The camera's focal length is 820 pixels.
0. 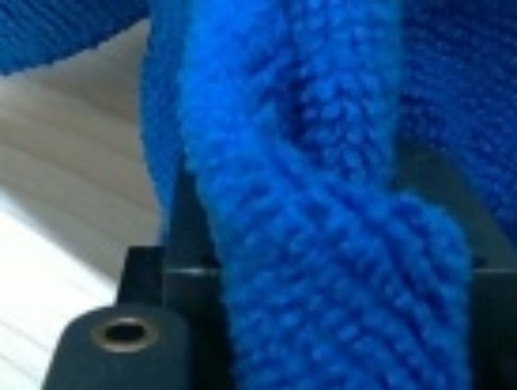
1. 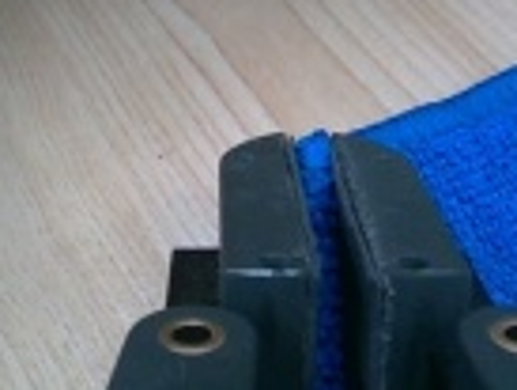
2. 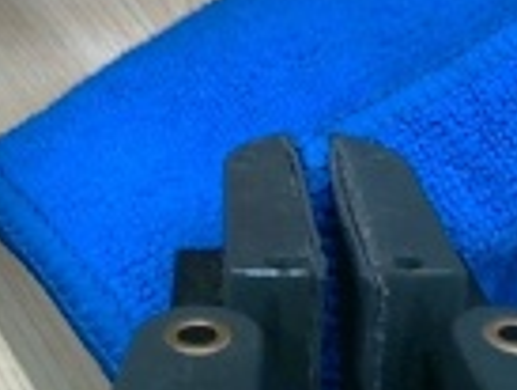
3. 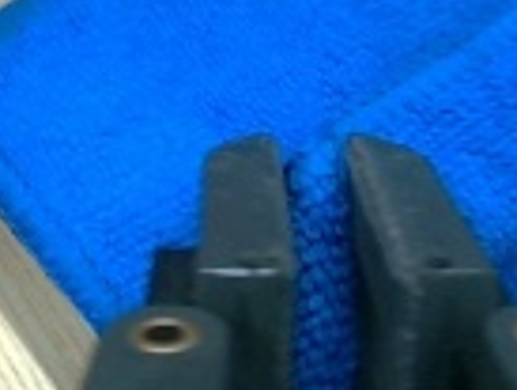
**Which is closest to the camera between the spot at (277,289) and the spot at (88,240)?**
spot at (277,289)

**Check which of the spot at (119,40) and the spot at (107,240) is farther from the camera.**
spot at (119,40)

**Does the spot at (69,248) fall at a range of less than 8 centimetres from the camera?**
no

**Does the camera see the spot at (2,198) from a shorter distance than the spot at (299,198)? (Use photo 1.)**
no

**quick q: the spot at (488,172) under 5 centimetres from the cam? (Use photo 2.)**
no

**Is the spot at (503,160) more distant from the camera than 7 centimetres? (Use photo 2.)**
yes

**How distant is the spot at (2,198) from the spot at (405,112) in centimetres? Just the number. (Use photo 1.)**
7.2

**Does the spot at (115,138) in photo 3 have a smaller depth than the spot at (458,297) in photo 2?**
no

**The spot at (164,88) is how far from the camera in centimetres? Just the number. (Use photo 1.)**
15.2

